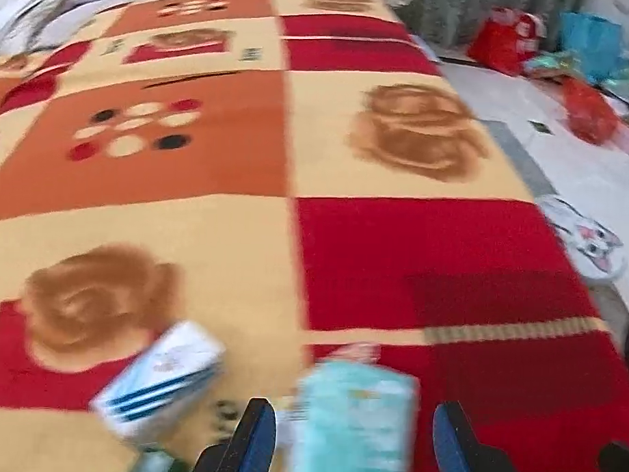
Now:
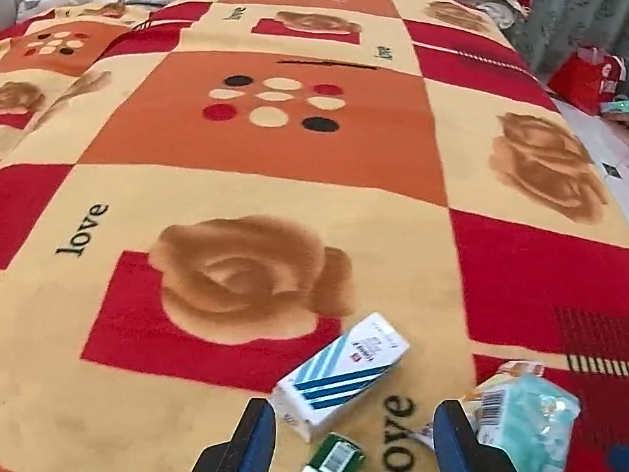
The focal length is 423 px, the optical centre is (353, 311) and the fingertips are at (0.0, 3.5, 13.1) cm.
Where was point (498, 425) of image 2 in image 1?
[308, 420]
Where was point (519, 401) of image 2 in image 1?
[328, 392]
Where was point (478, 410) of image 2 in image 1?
[291, 405]
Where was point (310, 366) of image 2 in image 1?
[122, 383]
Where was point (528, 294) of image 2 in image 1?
[377, 270]
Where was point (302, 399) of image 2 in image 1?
[114, 413]
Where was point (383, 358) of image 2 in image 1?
[189, 365]
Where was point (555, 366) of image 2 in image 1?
[406, 343]
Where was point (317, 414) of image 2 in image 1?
[128, 426]
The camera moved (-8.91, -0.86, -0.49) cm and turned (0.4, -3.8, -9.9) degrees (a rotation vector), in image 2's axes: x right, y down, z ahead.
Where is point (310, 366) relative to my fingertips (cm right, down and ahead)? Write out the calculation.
Match in image 1: (122, 383)
Lens distortion: too large to triangulate
Depth by eye ≈ 20.3 cm
Right of the camera = (x − centre x) × depth ÷ focal length = (310 − 353) × 20.3 ÷ 423 = -2.1 cm
Down from the camera = (y − centre y) × depth ÷ focal length = (366 − 311) × 20.3 ÷ 423 = 2.6 cm
Offset = (right, down, depth) − fingertips = (-2.1, 2.6, 20.3) − (0.0, 3.5, 13.1) = (-2.1, -0.9, 7.2) cm
Between the fingers? no
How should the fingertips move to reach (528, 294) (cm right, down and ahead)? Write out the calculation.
Match in image 1: (377, 270)
Lens distortion: too large to triangulate
Depth by eye ≈ 29.6 cm
Right of the camera ≈ 13.1 cm
Down from the camera ≈ -1.3 cm
Offset = (right, down, depth) − fingertips = (13.1, -1.3, 29.6) − (0.0, 3.5, 13.1) = (13.1, -4.8, 16.5) cm
Between the fingers? no
